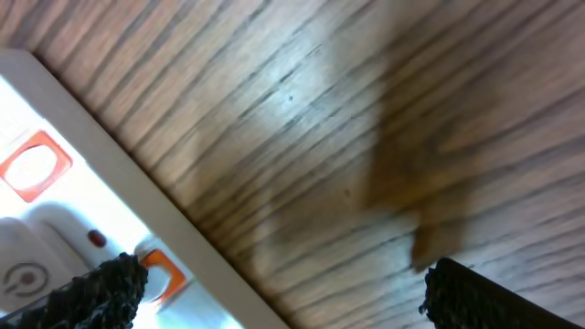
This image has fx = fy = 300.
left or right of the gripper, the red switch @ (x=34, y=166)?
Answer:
Left, I think.
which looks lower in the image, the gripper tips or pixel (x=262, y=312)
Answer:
In the image, pixel (x=262, y=312) appears lower than the gripper tips.
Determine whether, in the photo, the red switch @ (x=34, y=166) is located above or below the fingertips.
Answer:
In the photo, the red switch @ (x=34, y=166) is above the fingertips.
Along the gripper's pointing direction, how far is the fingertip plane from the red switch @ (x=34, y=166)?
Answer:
Looks like 14 mm.
